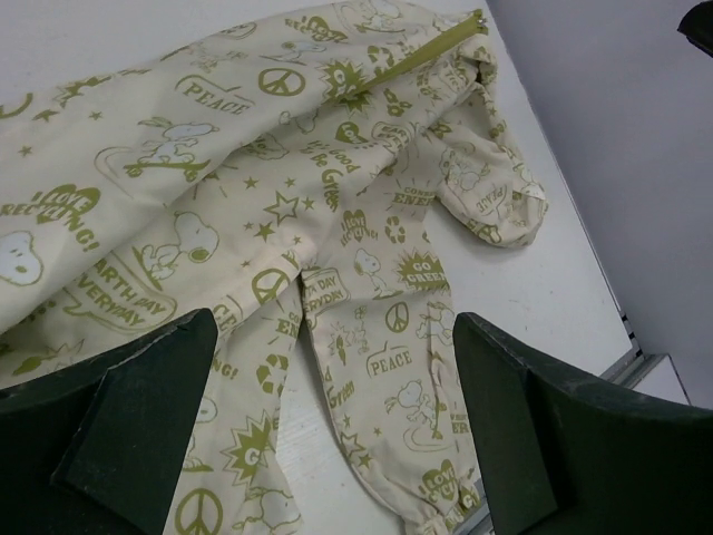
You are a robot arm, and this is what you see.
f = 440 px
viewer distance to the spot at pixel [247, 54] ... 31.7 cm
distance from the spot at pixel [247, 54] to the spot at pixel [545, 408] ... 31.9 cm
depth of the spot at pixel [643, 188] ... 65.7 cm
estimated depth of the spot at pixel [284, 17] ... 35.4 cm
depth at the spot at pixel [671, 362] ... 69.4 cm
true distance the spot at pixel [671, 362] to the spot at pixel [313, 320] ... 65.5 cm
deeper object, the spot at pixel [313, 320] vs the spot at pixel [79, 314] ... the spot at pixel [313, 320]
